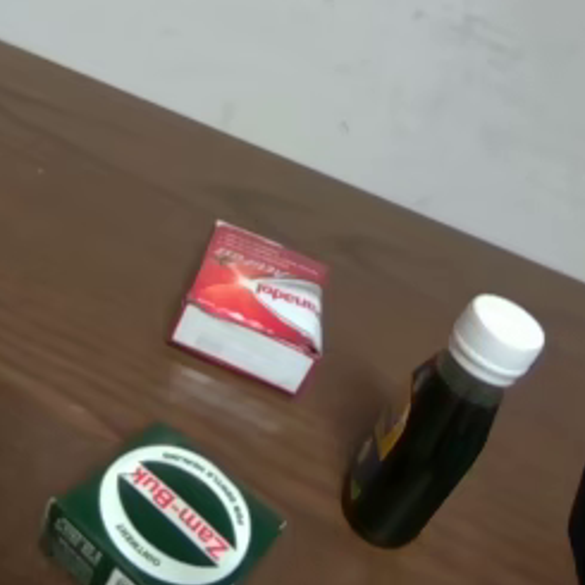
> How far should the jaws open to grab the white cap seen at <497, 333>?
2.9 cm
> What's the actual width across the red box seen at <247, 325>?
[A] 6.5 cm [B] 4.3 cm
A
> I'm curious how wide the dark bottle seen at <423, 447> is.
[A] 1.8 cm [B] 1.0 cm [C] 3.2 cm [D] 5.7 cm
C
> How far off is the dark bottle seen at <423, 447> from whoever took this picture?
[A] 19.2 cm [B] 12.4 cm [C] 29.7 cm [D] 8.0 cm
C
